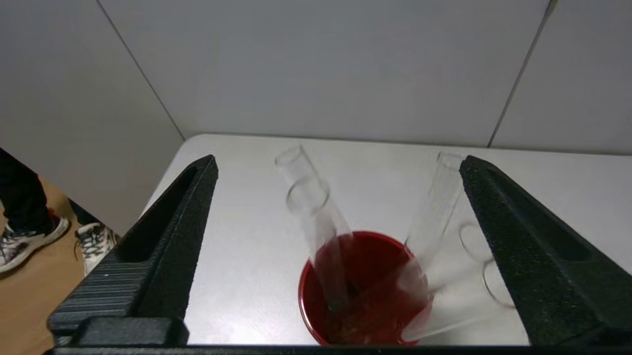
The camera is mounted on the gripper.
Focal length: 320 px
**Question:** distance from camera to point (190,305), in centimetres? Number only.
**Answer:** 30.0

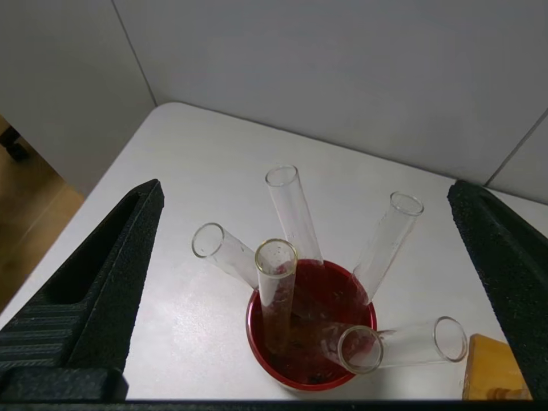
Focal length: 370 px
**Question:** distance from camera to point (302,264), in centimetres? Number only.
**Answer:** 26.2

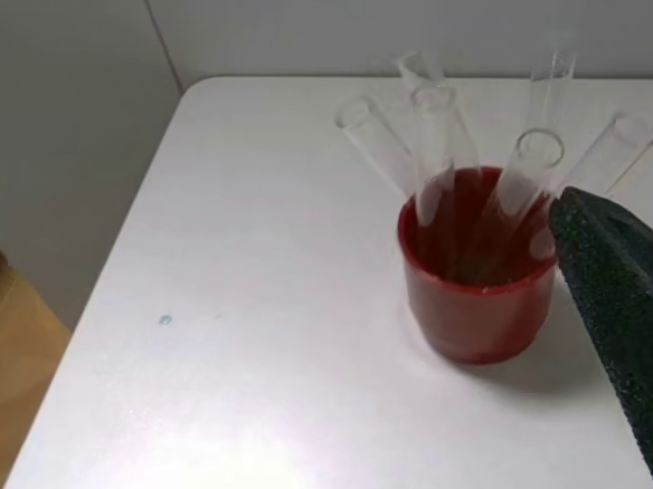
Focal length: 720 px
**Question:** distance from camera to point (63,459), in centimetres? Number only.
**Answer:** 43.9

